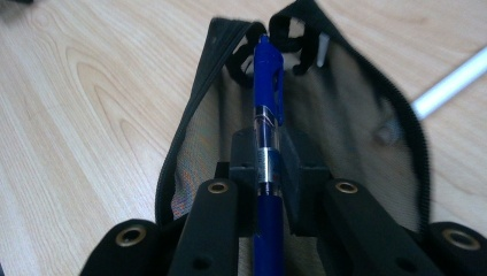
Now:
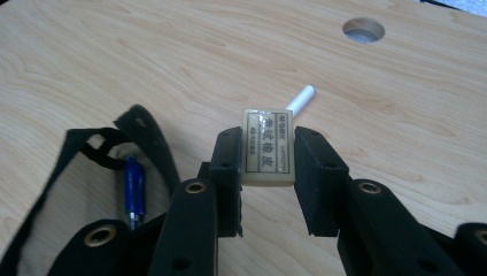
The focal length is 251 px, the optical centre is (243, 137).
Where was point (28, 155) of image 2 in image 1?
[140, 56]
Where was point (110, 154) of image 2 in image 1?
[242, 66]
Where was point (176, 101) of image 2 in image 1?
hidden
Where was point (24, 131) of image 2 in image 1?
[135, 29]
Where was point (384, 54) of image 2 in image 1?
out of view
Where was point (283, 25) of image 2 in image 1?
out of view
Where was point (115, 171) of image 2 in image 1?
[241, 90]
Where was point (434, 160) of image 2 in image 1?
out of view
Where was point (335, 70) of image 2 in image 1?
out of view
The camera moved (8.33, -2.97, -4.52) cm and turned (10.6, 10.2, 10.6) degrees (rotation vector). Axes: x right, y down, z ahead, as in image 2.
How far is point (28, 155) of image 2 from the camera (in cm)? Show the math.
Match in image 1: (140, 56)
Lens distortion: small
Without the rotation = (140, 56) rotated by (-10.6, -10.2, -10.6) degrees = (78, 125)
Parallax in x = 78 - 28 = 50 px
Pixels from centre = 78 - 243 = -165 px
Depth = (focal length * move right - pixels from centre * move ahead) / parallax = (251 * 8.33 - (-165) * (-4.52)) / 50 = (2090.83 - 745.8) / 50 = 1345.03 / 50 = 26.9 cm
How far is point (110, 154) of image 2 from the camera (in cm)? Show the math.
Match in image 1: (242, 66)
Lens distortion: small
Without the rotation = (242, 66) rotated by (-10.6, -10.2, -10.6) degrees = (189, 119)
Parallax in x = 189 - 110 = 79 px
Pixels from centre = 189 - 243 = -54 px
Depth = (focal length * move right - pixels from centre * move ahead) / parallax = (251 * 8.33 - (-54) * (-4.52)) / 79 = (2090.83 - 244.08) / 79 = 1846.75 / 79 = 23.4 cm
